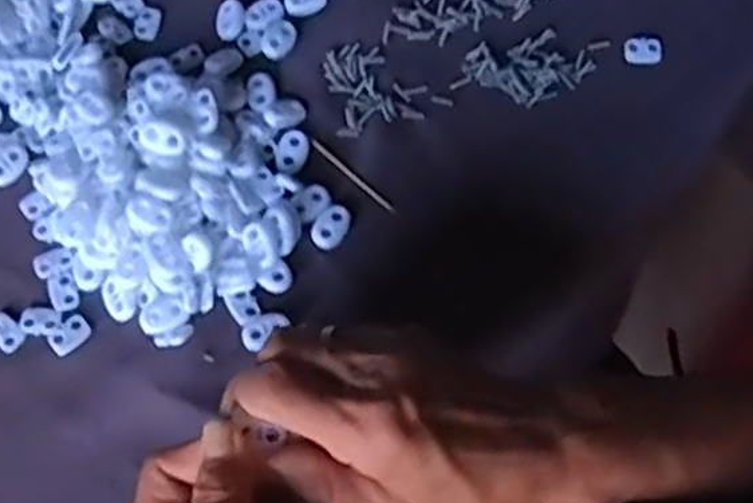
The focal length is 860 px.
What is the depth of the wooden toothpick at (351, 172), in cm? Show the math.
Edges: (311, 140), (394, 213)
True size ≈ 5.4 cm
Apparent size = sqrt((394 - 311)^2 + (213 - 140)^2) = 111 px
Distance = focal length * true size / apparent size = 860 * 5.4 / 111 = 41.8 cm
